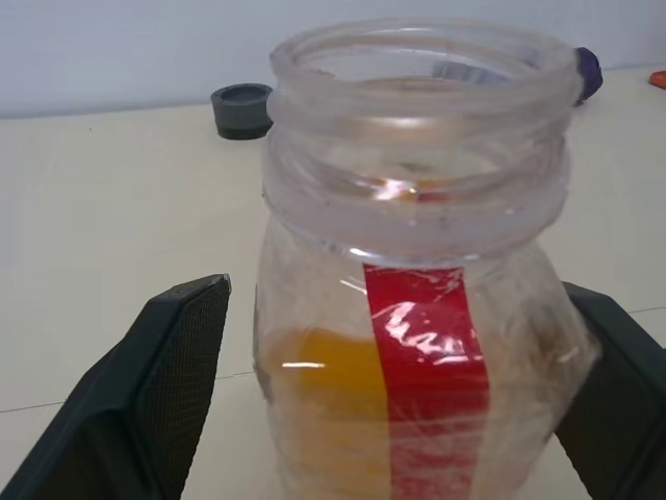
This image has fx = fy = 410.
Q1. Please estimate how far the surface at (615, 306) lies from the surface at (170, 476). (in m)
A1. about 0.083 meters

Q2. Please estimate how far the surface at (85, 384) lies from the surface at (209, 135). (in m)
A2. about 0.380 meters

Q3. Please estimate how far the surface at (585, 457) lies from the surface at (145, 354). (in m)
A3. about 0.078 meters

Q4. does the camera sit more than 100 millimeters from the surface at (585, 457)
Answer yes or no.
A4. no

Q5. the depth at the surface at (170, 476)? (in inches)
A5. about 2.6 inches

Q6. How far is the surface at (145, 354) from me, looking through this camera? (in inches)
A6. about 2.5 inches

